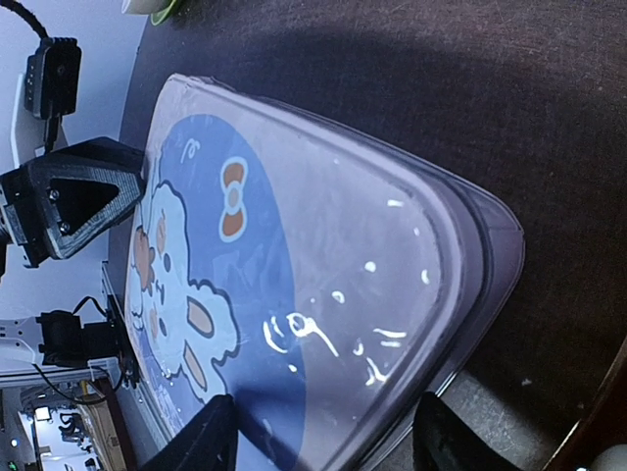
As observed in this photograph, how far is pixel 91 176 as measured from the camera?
15.5 cm

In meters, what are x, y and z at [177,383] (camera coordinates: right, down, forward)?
(-0.067, 0.071, 0.138)

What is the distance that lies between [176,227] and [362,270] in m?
0.09

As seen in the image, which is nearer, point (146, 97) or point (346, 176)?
point (346, 176)

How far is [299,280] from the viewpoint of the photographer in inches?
3.46

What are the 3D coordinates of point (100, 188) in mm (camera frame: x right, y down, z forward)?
(-126, -26, 163)

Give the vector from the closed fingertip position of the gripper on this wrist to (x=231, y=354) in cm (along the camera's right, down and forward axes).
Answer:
(-3.2, -1.2, 1.7)

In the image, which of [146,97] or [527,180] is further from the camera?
[146,97]

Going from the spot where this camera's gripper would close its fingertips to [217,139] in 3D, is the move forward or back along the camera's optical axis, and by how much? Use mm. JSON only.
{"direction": "forward", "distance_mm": 24}

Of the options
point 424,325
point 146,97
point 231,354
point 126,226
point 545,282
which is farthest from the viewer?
point 126,226

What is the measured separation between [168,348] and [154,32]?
0.48 metres

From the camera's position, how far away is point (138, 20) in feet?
1.60

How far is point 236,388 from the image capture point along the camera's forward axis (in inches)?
4.23

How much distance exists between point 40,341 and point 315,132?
52.5cm

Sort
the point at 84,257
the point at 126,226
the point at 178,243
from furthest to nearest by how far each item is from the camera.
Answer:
the point at 84,257, the point at 126,226, the point at 178,243

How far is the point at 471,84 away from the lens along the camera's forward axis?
10.1 cm

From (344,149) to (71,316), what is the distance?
554 mm

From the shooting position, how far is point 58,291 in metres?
0.57

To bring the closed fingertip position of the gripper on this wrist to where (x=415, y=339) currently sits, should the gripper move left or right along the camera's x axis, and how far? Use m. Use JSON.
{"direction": "right", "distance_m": 0.019}

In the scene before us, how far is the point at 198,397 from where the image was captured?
0.12 meters

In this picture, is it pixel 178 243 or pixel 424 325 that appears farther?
pixel 178 243

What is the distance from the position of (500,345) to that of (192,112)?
0.481ft

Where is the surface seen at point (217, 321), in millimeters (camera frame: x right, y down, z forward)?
(-36, 32, 114)

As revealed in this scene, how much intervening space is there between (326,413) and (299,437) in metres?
0.01

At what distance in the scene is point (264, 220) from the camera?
9.9 cm

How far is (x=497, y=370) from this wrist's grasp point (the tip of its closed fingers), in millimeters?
60

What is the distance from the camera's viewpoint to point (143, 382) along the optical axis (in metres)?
0.41
